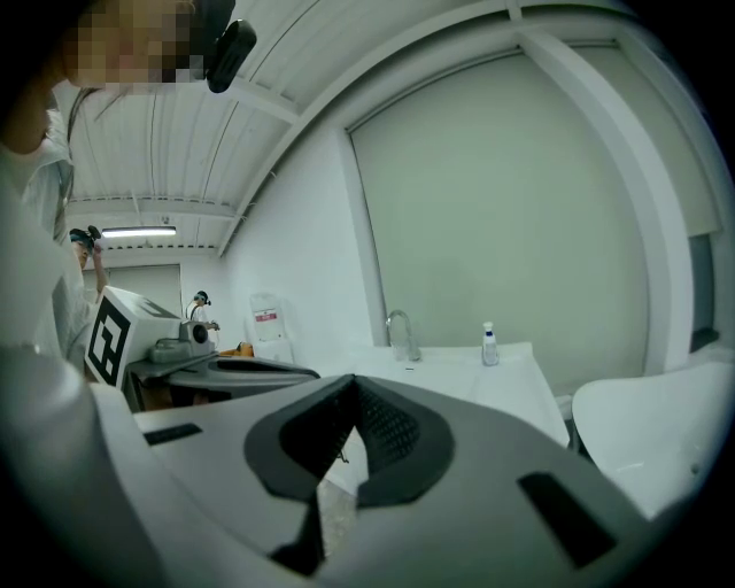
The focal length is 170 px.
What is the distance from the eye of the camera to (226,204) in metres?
2.13

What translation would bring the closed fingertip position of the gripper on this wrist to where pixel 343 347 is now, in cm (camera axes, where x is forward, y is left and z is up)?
(103.7, 10.2, -33.5)

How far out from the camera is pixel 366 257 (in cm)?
106.0

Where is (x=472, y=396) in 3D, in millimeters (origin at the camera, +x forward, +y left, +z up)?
(420, -338, -320)

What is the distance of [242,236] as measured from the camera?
2.45 meters

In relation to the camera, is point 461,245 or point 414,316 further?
point 414,316

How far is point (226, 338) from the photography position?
3067 millimetres

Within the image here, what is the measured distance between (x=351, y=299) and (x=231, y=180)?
223.9 centimetres

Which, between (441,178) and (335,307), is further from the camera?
(335,307)

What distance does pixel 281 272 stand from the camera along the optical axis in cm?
161.6

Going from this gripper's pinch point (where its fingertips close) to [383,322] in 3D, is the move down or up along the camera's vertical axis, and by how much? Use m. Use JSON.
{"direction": "down", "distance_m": 0.146}

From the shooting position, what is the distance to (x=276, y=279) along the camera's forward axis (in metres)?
1.70

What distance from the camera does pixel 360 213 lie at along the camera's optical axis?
1.08m

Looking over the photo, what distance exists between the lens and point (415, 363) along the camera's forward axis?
0.74 metres

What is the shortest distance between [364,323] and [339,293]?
266mm

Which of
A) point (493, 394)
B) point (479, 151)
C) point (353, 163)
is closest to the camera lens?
point (493, 394)

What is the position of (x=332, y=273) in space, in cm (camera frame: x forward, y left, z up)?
(116.1, 18.6, 11.0)

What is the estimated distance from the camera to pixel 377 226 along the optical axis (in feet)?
3.60

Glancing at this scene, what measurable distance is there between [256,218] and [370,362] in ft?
7.51

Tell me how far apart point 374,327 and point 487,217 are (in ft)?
2.77

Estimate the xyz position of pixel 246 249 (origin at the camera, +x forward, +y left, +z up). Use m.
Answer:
(2.327, 1.718, 0.612)

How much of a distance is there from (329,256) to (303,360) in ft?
3.19

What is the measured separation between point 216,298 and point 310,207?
3.34m

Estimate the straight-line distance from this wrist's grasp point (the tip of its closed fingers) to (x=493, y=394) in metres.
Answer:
0.55

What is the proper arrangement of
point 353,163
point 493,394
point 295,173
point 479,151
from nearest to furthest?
point 493,394 → point 479,151 → point 353,163 → point 295,173

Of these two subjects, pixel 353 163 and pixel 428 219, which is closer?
pixel 428 219

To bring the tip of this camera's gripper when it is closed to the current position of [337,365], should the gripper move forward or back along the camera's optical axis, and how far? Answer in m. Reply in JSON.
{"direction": "forward", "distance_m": 0.784}
